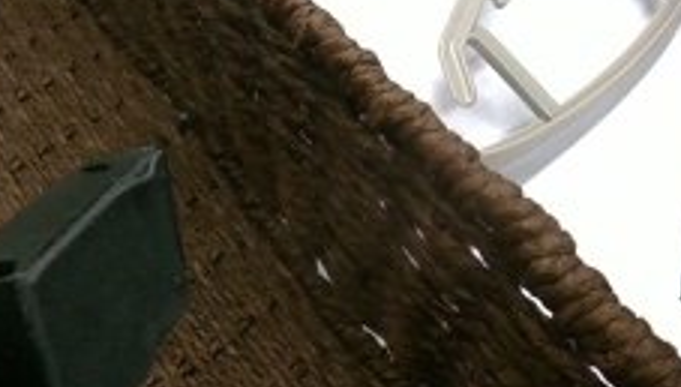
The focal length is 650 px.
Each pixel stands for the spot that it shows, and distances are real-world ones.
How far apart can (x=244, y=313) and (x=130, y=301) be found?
0.134 m

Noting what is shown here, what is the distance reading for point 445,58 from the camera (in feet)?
0.938

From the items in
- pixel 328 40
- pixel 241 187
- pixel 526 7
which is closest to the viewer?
pixel 328 40

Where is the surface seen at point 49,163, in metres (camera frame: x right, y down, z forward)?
(-0.104, -0.010, 0.247)

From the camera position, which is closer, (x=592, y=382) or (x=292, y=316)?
(x=592, y=382)

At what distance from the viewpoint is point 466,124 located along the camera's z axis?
0.268m

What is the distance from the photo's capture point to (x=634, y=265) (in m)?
0.238

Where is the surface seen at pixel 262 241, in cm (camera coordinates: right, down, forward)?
(-2.7, 1.7, 23.4)

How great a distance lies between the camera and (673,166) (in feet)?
0.858

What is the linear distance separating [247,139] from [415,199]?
88 mm

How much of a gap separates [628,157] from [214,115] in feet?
0.545

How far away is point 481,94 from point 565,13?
0.224 ft

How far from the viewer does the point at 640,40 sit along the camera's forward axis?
11.69 inches

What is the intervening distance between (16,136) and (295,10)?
16.2 cm

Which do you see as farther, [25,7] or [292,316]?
[25,7]

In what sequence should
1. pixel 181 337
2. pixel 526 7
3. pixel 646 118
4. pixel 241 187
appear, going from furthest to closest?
pixel 526 7, pixel 646 118, pixel 241 187, pixel 181 337

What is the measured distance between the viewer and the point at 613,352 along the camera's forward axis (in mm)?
100

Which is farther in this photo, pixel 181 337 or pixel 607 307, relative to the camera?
pixel 181 337

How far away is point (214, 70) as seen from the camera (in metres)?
0.195

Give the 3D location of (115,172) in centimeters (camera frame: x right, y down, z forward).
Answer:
(-3.0, -0.3, 9.1)

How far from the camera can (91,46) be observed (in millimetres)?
277

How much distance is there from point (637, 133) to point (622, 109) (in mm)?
13

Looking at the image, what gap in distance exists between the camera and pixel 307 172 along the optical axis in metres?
0.174
